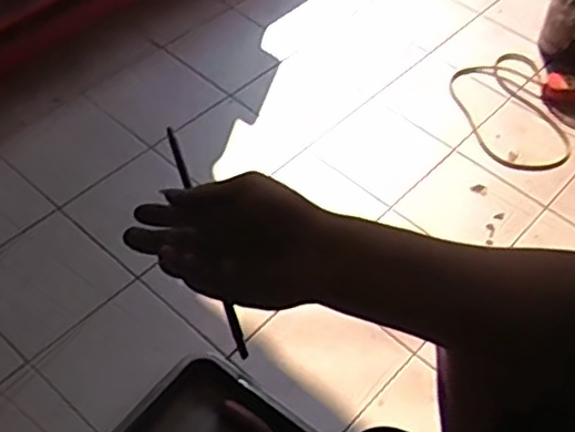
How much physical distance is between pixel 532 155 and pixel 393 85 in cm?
30.1

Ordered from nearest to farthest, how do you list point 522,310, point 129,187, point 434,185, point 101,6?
point 522,310, point 129,187, point 434,185, point 101,6

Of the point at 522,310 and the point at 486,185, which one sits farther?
the point at 486,185

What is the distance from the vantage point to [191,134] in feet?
4.304

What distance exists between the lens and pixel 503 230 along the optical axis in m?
1.198

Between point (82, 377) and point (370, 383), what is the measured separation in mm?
401

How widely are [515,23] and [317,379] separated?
3.099 ft

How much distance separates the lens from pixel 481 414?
0.546 meters

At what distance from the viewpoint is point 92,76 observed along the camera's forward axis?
132.4 cm

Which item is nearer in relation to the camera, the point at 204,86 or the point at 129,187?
the point at 129,187

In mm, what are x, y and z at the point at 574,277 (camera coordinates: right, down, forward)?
(193, 41, 470)

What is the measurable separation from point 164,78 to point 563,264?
3.215 feet

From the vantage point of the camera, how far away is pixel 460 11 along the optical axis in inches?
61.92

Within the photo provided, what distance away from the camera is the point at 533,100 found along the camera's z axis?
1.380 metres

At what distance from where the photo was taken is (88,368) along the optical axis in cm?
99.9

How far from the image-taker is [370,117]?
4.262 feet

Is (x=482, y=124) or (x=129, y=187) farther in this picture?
(x=482, y=124)

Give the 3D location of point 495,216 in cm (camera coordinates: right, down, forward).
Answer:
(35.9, 0.1, 120.9)

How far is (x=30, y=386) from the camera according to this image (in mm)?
992

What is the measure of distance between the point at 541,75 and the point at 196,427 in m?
0.962

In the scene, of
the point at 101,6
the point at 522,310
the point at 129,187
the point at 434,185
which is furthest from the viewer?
the point at 101,6

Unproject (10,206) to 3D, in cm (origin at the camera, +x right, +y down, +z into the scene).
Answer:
(-44.4, -1.5, 115.9)

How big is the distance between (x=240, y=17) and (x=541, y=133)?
2.144 feet
